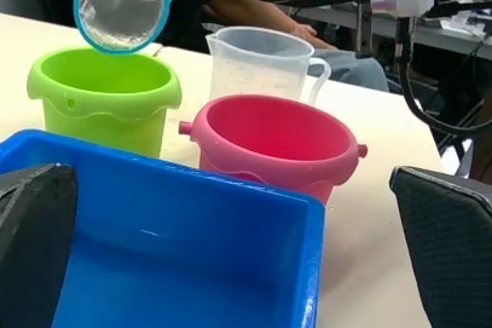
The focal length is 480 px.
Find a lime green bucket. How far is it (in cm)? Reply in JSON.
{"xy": [106, 99], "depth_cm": 32.7}
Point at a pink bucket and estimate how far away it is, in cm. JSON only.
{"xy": [278, 142], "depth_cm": 37.7}
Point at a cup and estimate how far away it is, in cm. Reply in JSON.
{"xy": [260, 61], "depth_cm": 39.0}
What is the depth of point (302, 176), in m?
0.289
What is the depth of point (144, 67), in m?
0.395
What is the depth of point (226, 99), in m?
0.357
